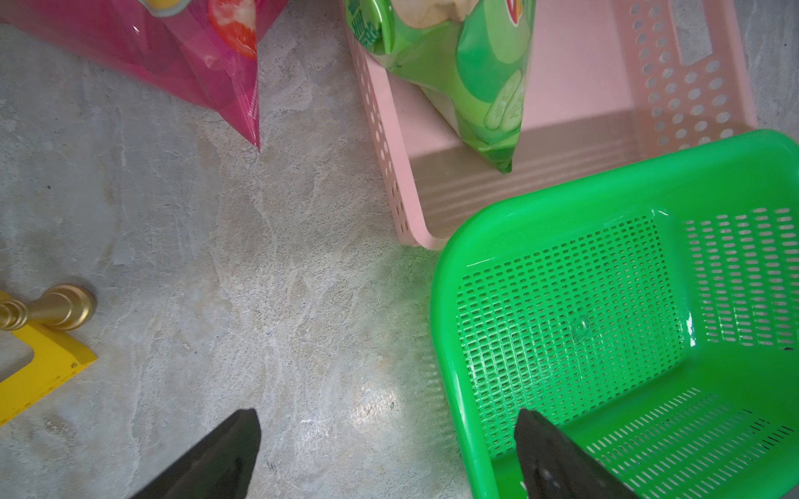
Q1. What distance along the pointing axis separates the jaws from the green basket seen at x=614, y=309?
A1. 18.2 centimetres

Q2. Please report the distance between the fingertips and the gold knob.
A2. 23.7 centimetres

Q3. How far forward until the jaws are level with the pink basket seen at x=620, y=106?
A3. 29.2 centimetres

Q4. Gripper-to-green bag seen at x=456, y=45 alignment offset, please.
A4. Right by 3.2 centimetres and up by 11.3 centimetres

